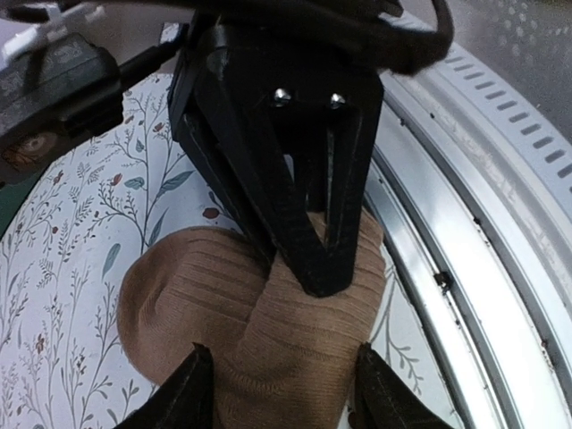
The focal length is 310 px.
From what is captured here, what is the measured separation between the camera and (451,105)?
6.09 inches

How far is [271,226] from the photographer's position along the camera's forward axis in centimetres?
8.9

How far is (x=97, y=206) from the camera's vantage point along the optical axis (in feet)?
0.686

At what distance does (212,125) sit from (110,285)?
5.41 inches

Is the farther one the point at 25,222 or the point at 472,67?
the point at 25,222

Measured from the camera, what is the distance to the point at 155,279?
0.139 m

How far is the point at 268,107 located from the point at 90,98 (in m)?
0.050

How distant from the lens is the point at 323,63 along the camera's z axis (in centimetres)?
8.9

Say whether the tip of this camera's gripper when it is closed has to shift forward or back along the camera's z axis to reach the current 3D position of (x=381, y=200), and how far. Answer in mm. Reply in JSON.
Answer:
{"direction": "forward", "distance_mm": 48}

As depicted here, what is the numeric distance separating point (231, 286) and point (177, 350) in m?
0.036

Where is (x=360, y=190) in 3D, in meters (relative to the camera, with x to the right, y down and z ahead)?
(0.026, -0.007, 0.100)

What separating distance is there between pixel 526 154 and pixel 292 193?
134 mm

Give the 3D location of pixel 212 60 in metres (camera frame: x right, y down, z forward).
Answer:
(-0.019, -0.040, 0.074)

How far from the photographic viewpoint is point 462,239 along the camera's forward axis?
4.67 inches

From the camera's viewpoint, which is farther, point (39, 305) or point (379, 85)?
point (39, 305)

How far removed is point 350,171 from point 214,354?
82 mm

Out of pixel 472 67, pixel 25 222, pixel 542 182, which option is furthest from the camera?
pixel 25 222

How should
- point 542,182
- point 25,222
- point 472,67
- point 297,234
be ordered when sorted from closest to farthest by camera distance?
1. point 297,234
2. point 542,182
3. point 472,67
4. point 25,222

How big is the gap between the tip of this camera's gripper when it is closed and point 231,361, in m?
0.018

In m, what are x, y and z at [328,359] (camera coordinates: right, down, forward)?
(0.014, 0.047, 0.087)

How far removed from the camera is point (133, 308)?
5.26 inches

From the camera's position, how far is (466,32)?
0.188 meters

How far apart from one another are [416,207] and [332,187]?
0.057m

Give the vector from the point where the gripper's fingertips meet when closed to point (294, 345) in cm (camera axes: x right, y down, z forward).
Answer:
(0.3, -1.0, -0.6)

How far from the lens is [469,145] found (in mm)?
139

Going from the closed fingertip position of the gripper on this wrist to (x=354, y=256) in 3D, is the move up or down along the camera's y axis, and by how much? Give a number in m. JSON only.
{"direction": "up", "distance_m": 0.036}

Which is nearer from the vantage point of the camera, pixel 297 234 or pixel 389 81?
pixel 297 234
